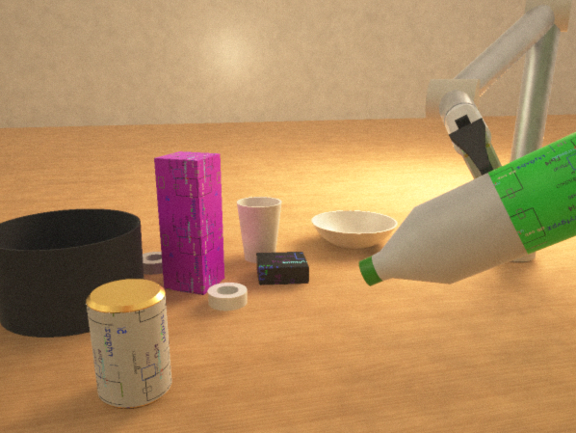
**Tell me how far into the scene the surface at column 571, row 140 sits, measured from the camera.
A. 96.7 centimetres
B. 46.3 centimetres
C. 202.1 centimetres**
B. 46.3 centimetres

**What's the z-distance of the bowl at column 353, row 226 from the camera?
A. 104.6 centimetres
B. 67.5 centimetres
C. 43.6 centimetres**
A. 104.6 centimetres

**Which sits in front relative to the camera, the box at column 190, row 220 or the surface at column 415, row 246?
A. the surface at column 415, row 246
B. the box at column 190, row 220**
A. the surface at column 415, row 246

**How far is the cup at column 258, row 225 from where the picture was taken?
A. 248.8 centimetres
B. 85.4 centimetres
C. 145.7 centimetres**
B. 85.4 centimetres

